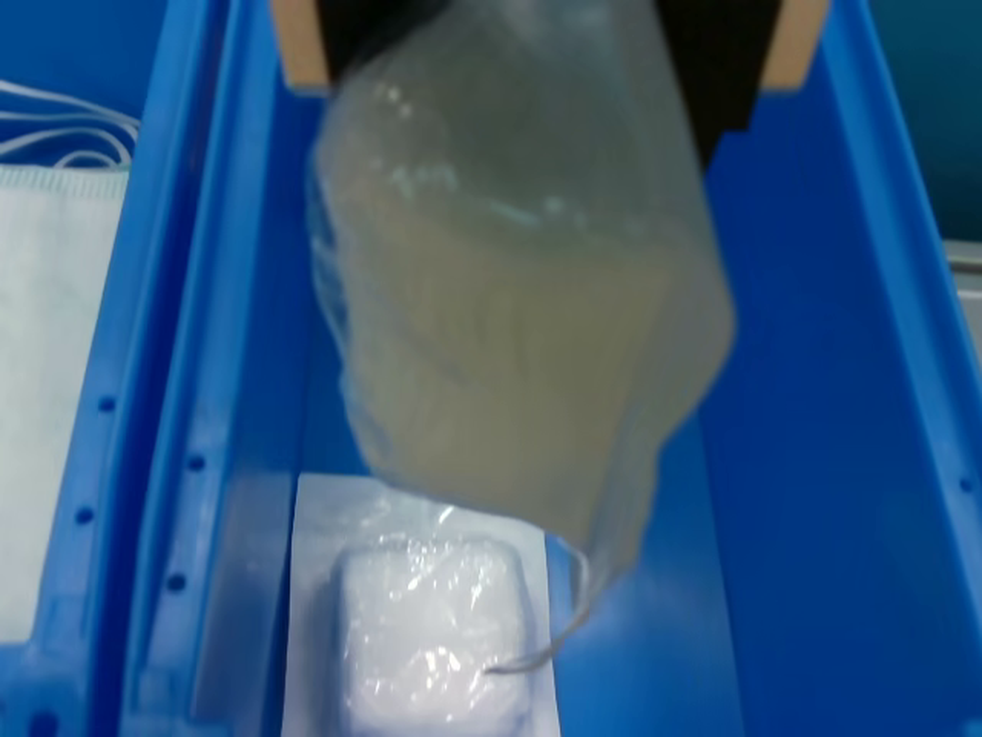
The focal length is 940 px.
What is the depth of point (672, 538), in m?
0.307
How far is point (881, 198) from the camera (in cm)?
22.7
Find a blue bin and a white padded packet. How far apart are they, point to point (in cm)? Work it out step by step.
Blue bin: at (798, 461), depth ≈ 25.7 cm
White padded packet: at (430, 636), depth ≈ 25.0 cm
Gap in the image plane ≈ 10.9 cm
Depth gap = 25.7 - 25.0 = 0.7 cm
Total distance = √(gap in the image plane² + depth gap²) = √(10.9² + 0.7²) = 10.9 cm
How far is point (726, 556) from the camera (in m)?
0.303
